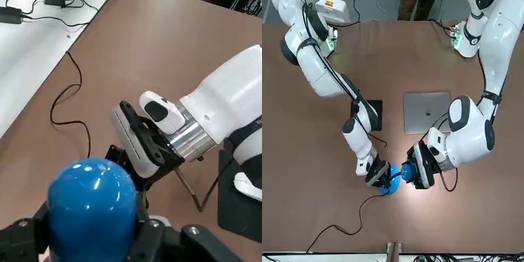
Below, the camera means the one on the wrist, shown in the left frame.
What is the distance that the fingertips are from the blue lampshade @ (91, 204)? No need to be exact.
5 centimetres.
